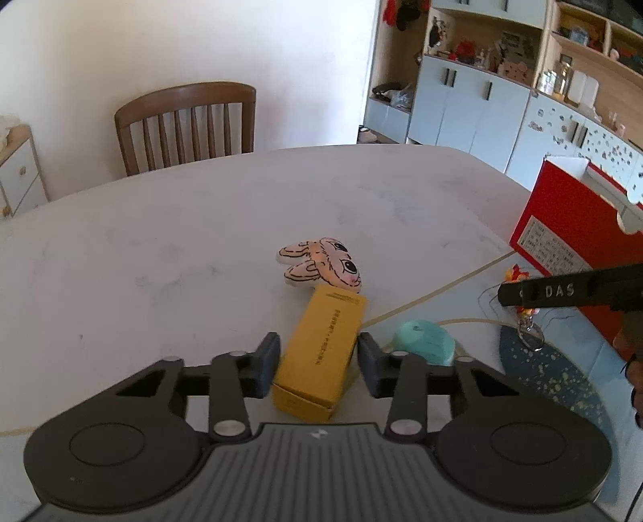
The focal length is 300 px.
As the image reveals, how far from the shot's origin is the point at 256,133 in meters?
1.02

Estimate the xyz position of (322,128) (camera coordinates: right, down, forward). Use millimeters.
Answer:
(18, -573, 1146)

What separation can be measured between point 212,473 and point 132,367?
14.0 cm

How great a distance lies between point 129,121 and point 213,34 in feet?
1.27

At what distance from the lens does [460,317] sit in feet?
0.67

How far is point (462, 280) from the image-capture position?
0.23m

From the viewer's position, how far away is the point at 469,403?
0.06 metres

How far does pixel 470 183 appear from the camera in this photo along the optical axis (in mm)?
396

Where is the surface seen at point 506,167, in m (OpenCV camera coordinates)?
(1.313, -0.701, 1.715)

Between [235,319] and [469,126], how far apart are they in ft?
7.58

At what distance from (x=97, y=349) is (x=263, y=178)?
24.8 centimetres

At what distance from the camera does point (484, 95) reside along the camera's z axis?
5.376 feet

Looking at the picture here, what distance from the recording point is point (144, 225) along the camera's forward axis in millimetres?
247

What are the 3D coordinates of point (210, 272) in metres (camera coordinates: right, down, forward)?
(-0.080, 0.003, 0.214)

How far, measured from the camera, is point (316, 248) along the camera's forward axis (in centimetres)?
19.9

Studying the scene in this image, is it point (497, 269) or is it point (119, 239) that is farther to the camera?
point (497, 269)

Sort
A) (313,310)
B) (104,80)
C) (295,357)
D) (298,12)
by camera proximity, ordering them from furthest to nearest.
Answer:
(298,12)
(104,80)
(313,310)
(295,357)

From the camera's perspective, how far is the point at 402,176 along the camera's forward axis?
14.71 inches

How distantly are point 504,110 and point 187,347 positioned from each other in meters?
2.23

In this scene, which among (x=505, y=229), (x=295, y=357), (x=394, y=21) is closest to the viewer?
(x=295, y=357)

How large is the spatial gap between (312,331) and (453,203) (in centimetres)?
27.8

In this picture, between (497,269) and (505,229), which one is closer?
(497,269)

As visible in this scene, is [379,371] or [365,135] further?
[365,135]
